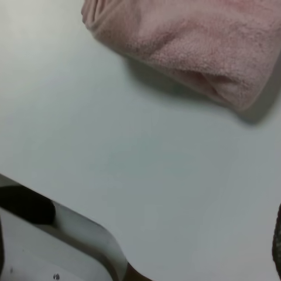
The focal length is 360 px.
What's the length of the vector from the surface at (13, 32) to the towel seen at (202, 41), in mm? 192
Say which is nearer to the lens: the towel seen at (202, 41) or the surface at (13, 32). towel seen at (202, 41)
How far off is the surface at (132, 115) from whoever took this picture, in mm? 354
At what distance from the camera does the surface at (202, 176) appear, in mm? 353
Pick the nearer of the surface at (27, 9) and the surface at (180, 18). surface at (180, 18)
Where along the depth axis is the surface at (95, 41), counting from the camera, in mm? 355
From the camera, how far is the surface at (111, 69), in mm? 354
Can you measure the surface at (180, 18) to the surface at (95, 41), in mm? 102
